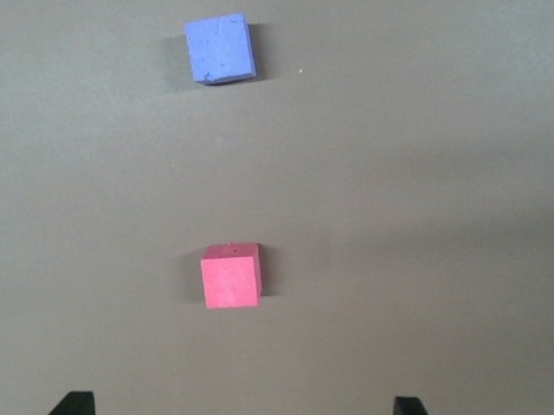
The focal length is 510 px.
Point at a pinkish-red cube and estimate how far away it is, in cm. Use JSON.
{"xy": [231, 277], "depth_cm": 56.3}
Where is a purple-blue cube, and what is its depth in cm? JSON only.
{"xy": [218, 47], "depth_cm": 51.0}
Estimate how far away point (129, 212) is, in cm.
61.3
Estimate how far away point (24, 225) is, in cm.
62.2
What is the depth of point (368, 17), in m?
0.553
